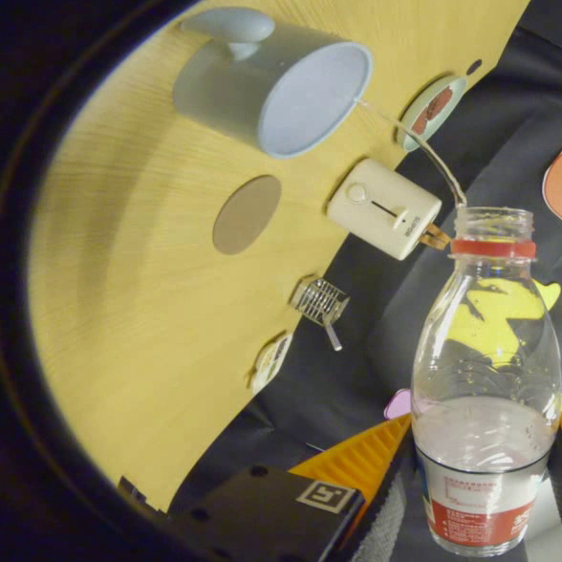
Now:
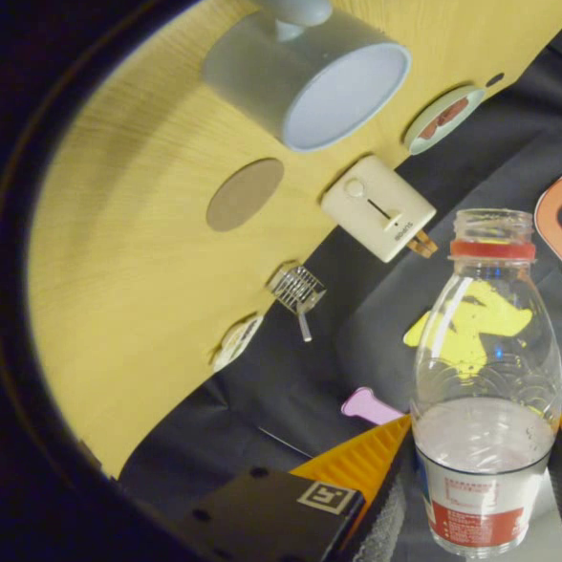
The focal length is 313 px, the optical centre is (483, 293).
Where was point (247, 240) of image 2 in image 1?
[259, 259]
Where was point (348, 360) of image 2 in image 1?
[383, 364]
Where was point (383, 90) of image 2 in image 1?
[353, 87]
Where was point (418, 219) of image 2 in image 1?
[425, 212]
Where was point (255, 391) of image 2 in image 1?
[297, 408]
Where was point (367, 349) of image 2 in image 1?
[399, 350]
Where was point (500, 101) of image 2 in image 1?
[486, 87]
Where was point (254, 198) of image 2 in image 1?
[257, 216]
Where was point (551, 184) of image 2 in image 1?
[554, 160]
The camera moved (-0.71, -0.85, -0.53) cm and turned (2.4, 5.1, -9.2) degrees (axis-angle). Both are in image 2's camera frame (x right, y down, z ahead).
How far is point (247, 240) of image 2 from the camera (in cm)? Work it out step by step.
Same point in image 1: (259, 259)
Lens distortion: too large to triangulate
Depth: about 32.1 cm
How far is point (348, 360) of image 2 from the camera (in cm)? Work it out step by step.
Same point in image 1: (383, 364)
Lens distortion: too large to triangulate
Depth: about 88.0 cm
